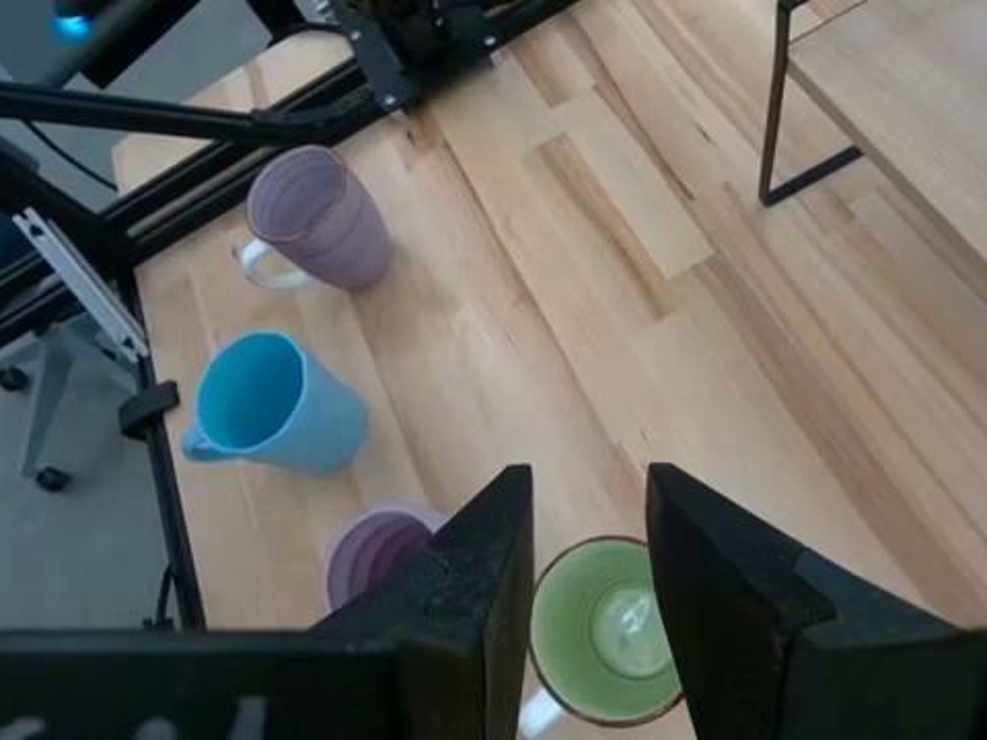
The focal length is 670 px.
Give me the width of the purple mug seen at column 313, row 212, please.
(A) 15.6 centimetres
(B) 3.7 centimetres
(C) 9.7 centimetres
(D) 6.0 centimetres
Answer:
(C) 9.7 centimetres
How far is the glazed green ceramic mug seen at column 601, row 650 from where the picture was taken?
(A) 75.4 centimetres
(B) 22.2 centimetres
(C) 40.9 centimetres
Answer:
(C) 40.9 centimetres
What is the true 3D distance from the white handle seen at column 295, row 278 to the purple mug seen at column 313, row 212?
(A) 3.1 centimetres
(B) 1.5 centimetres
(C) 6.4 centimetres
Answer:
(C) 6.4 centimetres
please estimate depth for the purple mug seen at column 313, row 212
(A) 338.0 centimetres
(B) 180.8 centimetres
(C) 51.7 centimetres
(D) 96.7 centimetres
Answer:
(C) 51.7 centimetres
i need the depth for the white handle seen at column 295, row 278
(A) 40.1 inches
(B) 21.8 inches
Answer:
(B) 21.8 inches
